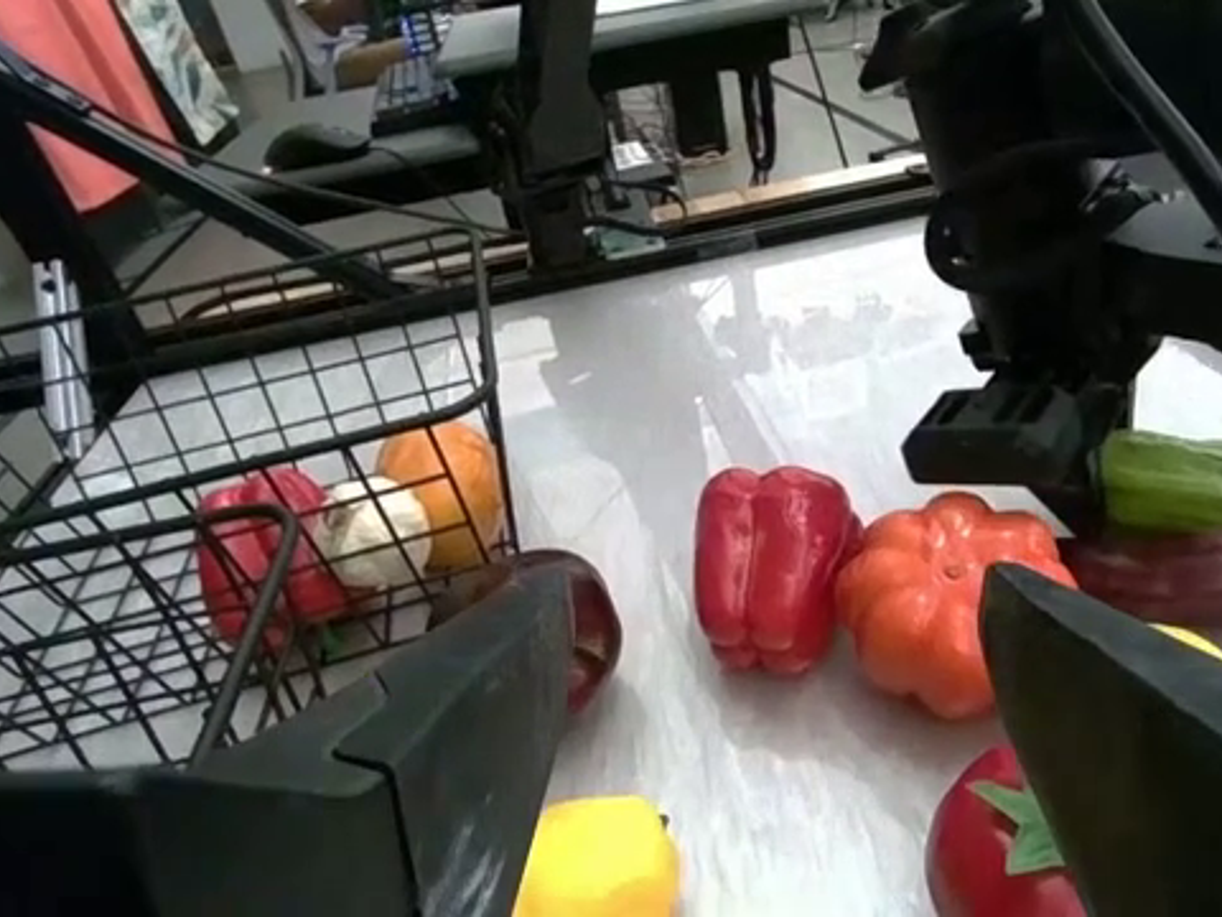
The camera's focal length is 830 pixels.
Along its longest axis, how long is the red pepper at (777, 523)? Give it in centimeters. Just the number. 8.0
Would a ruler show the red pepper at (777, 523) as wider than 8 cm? No.
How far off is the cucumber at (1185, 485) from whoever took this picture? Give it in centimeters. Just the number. 31.3
